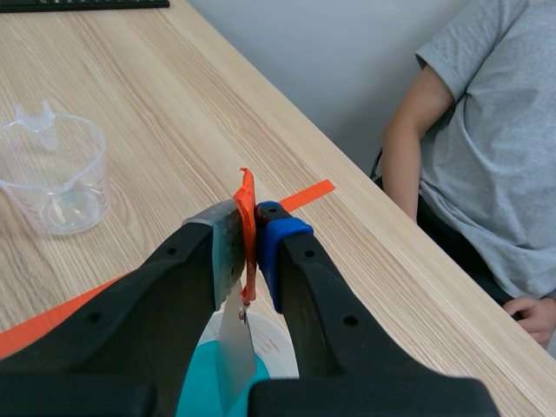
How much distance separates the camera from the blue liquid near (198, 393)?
25.4 centimetres.
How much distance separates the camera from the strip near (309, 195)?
44.8 centimetres.
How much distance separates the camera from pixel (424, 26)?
76.7 centimetres.
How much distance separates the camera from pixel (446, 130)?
69.3 centimetres.
